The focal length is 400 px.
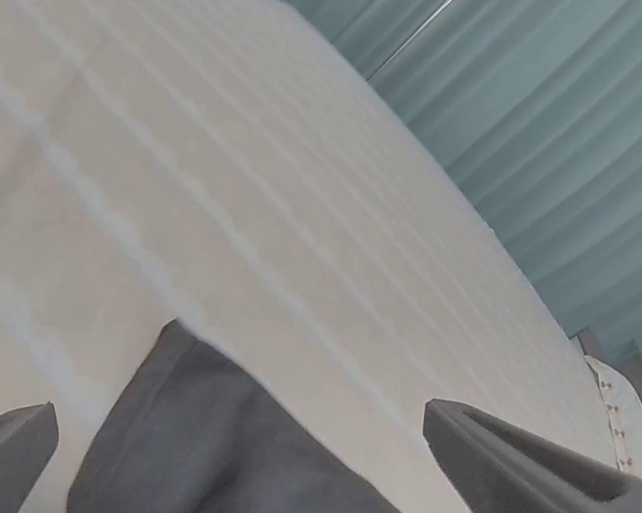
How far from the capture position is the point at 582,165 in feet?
4.229

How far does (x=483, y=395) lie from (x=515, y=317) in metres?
0.388

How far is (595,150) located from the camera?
1255 millimetres

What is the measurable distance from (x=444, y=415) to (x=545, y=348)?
0.918m

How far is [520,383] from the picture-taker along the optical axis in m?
0.580

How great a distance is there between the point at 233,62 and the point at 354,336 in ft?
1.198

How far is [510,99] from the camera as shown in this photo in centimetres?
127.2

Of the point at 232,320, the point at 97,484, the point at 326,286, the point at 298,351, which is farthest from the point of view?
the point at 326,286

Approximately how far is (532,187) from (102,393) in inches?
59.79

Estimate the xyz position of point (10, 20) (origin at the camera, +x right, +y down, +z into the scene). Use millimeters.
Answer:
(-223, -174, 207)

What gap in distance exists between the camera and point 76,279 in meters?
0.164

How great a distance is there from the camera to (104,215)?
0.639ft

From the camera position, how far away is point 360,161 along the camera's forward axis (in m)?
0.590

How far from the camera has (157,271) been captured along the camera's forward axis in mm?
204

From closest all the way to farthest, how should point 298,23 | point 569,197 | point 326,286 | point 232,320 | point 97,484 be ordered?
point 97,484
point 232,320
point 326,286
point 298,23
point 569,197

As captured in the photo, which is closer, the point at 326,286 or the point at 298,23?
the point at 326,286

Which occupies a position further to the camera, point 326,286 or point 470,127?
point 470,127

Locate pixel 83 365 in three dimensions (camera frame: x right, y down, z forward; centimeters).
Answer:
(-9.7, 4.8, 14.7)

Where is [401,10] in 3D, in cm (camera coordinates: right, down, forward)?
(30.6, -83.7, 124.3)

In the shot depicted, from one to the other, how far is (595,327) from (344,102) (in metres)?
1.451

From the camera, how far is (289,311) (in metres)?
0.270

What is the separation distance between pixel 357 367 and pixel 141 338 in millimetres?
168

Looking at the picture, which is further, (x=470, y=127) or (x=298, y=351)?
(x=470, y=127)
